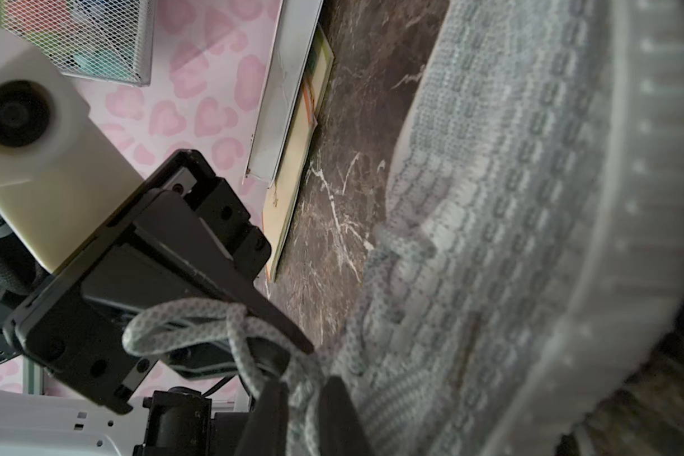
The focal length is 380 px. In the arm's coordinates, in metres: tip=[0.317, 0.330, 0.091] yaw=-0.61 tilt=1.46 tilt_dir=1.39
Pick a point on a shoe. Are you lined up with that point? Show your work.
Shoe: pixel (529, 272)
Going straight down, the gripper lands at: (377, 406)
Gap right in the image: about 0.041 m
Gap up in the image: about 0.019 m
Image right, in the arm's axes = (cos(yaw), sin(yaw)) = (cos(-0.61), sin(-0.61)) = (0.820, -0.573)
Image up, in the arm's axes = (-sin(yaw), cos(yaw)) = (0.573, 0.820)
Move = gap right * image right + gap up * image up = 0.041 * (0.820, -0.573) + 0.019 * (0.573, 0.820) = (0.045, -0.008) m
New position = tip + move = (0.317, 0.330) + (0.045, -0.008) = (0.362, 0.322) m
Distance to move = sqrt(0.045^2 + (-0.008)^2) = 0.046 m
Lined up (within 0.02 m)? 0.046 >= 0.02, so no
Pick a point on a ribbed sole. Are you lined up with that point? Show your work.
Ribbed sole: pixel (570, 391)
Going straight down, the gripper lands at: (377, 406)
Gap right in the image: about 0.027 m
Gap up in the image: about -0.001 m
Image right, in the arm's axes = (cos(yaw), sin(yaw)) = (cos(-0.61), sin(-0.61)) = (0.820, -0.573)
Image up, in the arm's axes = (-sin(yaw), cos(yaw)) = (0.573, 0.820)
Move = gap right * image right + gap up * image up = 0.027 * (0.820, -0.573) + (-0.001) * (0.573, 0.820) = (0.022, -0.016) m
New position = tip + move = (0.317, 0.330) + (0.022, -0.016) = (0.339, 0.314) m
Distance to move = sqrt(0.022^2 + (-0.016)^2) = 0.027 m
Lined up (within 0.02 m)? 0.027 >= 0.02, so no
